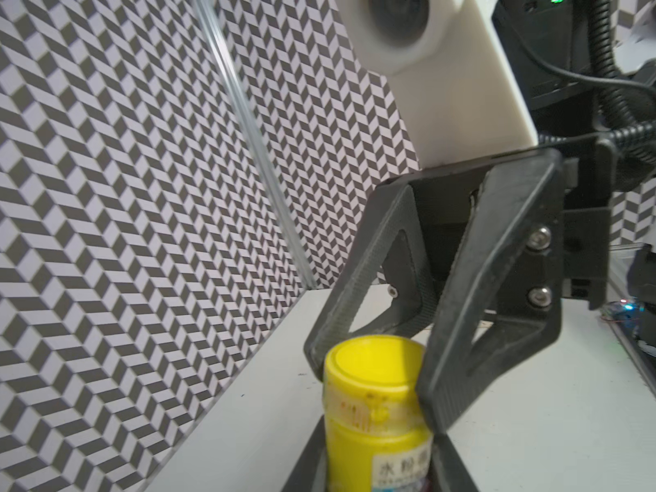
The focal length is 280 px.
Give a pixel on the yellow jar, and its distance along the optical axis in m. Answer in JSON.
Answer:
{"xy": [372, 447], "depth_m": 0.066}

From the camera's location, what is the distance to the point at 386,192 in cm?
12.4

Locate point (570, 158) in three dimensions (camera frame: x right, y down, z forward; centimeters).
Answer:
(8.7, -3.0, 9.0)

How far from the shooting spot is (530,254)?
0.087 m

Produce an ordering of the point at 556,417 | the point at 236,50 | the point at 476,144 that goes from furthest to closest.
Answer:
the point at 236,50
the point at 556,417
the point at 476,144

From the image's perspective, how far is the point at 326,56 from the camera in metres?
0.638

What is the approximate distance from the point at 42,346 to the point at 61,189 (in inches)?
7.64

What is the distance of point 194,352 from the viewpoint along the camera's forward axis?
1.824 feet

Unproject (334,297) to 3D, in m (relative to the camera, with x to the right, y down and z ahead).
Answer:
(0.003, 0.017, 0.095)

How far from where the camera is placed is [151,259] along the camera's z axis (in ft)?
1.704

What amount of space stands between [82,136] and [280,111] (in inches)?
15.55

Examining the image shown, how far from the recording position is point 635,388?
0.291 meters

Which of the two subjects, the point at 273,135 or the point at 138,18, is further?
the point at 273,135

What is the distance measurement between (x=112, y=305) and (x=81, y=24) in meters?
0.392

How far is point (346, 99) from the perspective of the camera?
65.5 centimetres

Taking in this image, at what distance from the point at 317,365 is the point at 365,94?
65.6 cm

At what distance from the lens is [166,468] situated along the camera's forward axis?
464mm
